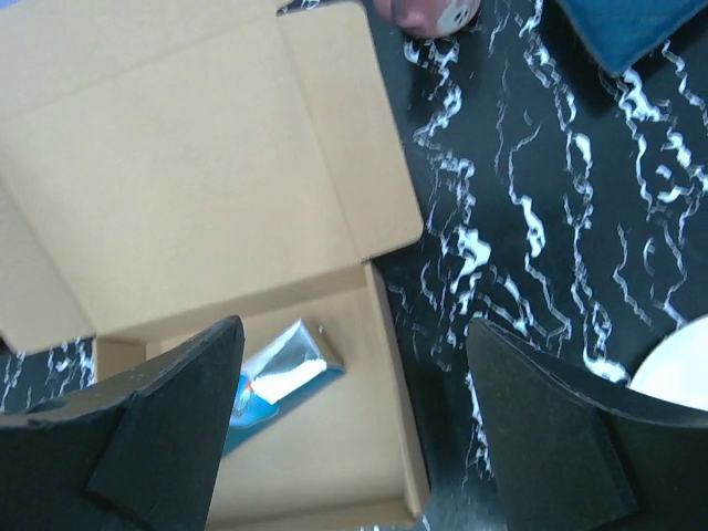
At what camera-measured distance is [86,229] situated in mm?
349

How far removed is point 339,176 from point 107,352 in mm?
263

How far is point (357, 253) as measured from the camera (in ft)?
1.090

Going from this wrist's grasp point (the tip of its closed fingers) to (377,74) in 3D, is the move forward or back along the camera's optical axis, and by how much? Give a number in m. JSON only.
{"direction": "forward", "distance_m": 0.138}

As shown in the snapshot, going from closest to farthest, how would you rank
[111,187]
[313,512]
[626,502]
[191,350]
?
[626,502] → [191,350] → [111,187] → [313,512]

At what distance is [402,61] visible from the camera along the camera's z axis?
440 millimetres

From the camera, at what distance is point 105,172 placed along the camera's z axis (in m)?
0.327

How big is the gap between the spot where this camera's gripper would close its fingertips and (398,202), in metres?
0.181

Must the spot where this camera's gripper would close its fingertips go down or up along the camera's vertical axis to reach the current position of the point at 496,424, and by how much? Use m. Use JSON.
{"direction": "down", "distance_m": 0.023}

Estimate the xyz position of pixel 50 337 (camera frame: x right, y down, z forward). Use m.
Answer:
(-0.265, 0.058, 0.369)

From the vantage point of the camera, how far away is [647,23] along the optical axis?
0.357m

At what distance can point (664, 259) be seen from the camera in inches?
13.18

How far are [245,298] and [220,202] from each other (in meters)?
0.081

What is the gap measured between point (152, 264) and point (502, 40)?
385 mm

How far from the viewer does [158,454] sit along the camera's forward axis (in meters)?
0.086

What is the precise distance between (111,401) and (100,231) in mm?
322

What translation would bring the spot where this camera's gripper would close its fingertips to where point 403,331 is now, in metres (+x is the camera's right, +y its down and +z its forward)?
(0.040, 0.033, 0.226)

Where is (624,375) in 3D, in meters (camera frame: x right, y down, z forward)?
(0.201, 0.079, 0.323)

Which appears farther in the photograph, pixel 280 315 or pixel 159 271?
pixel 280 315

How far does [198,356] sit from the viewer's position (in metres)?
0.108

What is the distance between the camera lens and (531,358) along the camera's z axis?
10.3cm

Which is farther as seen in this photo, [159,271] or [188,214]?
[159,271]

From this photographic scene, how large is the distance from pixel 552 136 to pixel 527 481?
0.355 m

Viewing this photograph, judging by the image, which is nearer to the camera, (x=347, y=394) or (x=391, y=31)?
(x=347, y=394)

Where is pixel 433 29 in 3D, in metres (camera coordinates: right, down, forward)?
(0.073, -0.234, 0.418)

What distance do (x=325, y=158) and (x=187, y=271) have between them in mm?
150

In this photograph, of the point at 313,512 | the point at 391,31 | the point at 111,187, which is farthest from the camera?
the point at 391,31
